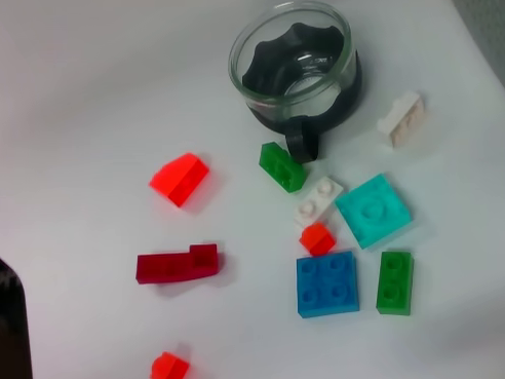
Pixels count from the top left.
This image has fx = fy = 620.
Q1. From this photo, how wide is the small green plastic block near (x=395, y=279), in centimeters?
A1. Maybe 1.7 cm.

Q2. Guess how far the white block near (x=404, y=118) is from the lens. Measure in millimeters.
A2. 360 mm.

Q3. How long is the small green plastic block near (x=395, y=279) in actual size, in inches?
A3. I make the small green plastic block near (x=395, y=279) about 1.2 in.

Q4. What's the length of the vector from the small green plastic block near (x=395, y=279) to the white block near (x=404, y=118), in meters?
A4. 0.098 m

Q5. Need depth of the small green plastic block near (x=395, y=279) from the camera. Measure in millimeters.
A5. About 317 mm from the camera.

